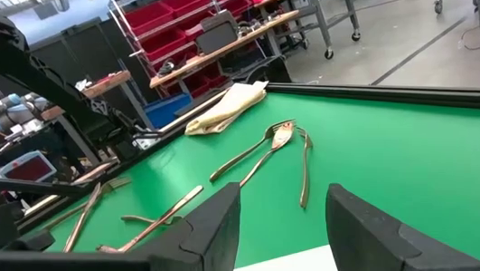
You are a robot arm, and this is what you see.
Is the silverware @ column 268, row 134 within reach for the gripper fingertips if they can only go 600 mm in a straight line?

yes

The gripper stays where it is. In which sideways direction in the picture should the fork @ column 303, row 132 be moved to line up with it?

left

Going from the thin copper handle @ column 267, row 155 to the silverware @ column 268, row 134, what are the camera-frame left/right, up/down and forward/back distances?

5 mm to the right, then 34 mm up, then 48 mm forward

